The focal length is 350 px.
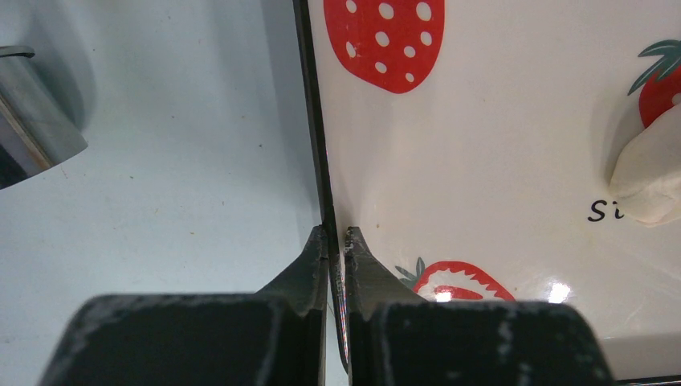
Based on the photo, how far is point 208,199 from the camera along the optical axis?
0.155 metres

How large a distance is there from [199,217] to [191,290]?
0.141ft

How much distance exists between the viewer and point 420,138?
0.142 m

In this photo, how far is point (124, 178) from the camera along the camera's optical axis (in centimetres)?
15.1

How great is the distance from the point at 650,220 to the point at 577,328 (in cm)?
15.9

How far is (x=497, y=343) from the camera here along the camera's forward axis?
3.2 centimetres

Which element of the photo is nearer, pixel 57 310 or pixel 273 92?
pixel 273 92

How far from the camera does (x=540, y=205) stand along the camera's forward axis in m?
0.157

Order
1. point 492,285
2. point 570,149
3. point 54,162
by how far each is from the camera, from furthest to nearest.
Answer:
point 492,285
point 570,149
point 54,162

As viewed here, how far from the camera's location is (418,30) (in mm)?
127

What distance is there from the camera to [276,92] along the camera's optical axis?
0.137m

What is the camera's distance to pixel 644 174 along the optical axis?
0.445ft

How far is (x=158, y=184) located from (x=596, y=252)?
0.210 meters

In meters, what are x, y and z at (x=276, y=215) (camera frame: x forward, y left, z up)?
(0.159, 0.031, -0.010)

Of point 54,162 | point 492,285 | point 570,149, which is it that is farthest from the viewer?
point 492,285

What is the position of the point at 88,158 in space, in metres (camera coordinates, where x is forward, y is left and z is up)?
(0.147, 0.109, 0.015)

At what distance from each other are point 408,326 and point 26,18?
0.171 m

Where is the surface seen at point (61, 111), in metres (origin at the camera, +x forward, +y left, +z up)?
(0.125, 0.103, 0.030)

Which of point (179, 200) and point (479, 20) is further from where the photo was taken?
point (179, 200)

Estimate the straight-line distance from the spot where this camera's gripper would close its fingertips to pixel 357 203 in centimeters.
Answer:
1.7

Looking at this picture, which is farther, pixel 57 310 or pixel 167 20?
pixel 57 310

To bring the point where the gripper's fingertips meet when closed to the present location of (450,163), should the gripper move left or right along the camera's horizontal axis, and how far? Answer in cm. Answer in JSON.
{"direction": "right", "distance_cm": 4.8}

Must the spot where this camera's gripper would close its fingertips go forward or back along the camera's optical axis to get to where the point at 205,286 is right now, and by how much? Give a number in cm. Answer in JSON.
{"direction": "forward", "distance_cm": 2.5}

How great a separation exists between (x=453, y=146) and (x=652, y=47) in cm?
8.2

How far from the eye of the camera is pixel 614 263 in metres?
0.172

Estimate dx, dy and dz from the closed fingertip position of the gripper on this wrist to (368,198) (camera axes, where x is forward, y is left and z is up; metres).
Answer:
(0.003, -0.013, 0.017)

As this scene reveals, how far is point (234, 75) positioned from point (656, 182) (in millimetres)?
170
